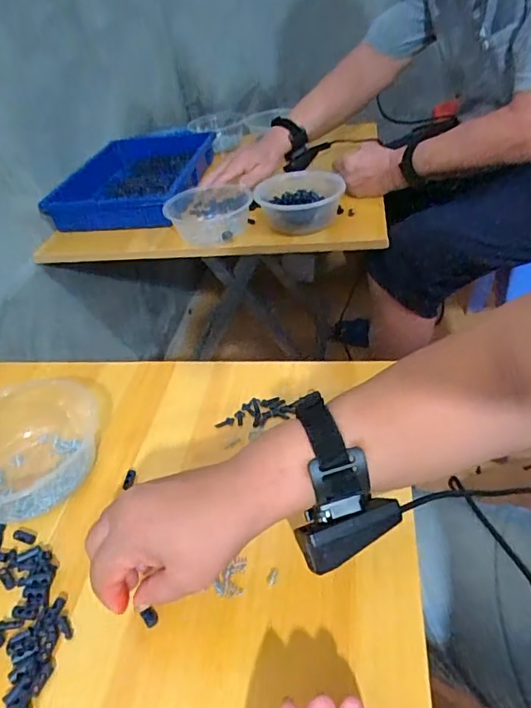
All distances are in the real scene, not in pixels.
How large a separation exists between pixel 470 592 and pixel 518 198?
557 mm

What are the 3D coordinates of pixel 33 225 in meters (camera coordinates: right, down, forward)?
(-0.393, -0.217, 0.856)

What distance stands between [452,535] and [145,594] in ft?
0.922

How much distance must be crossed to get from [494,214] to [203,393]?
0.527m

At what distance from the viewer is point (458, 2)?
0.684 metres

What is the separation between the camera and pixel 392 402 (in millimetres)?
308

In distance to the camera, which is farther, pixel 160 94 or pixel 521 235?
pixel 160 94

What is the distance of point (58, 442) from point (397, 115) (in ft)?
3.011

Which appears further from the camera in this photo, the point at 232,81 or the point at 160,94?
the point at 232,81

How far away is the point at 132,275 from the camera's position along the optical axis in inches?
44.58

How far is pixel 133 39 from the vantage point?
100.6 centimetres

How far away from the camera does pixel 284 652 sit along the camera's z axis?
13.08 inches

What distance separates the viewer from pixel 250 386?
1.723ft

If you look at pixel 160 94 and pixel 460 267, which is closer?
pixel 460 267

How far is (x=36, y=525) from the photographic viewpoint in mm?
418

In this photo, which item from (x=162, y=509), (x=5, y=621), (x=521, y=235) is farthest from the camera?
(x=521, y=235)

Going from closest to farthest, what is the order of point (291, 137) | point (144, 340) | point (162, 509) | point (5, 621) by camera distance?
point (162, 509), point (5, 621), point (291, 137), point (144, 340)

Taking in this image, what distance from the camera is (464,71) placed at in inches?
29.65

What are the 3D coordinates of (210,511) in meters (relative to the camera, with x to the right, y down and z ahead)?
(-0.033, 0.093, 0.300)

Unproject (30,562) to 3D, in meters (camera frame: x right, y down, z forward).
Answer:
(-0.183, 0.162, 0.393)

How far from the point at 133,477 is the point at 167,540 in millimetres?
161

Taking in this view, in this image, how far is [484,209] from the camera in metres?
0.751

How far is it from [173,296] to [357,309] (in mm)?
493
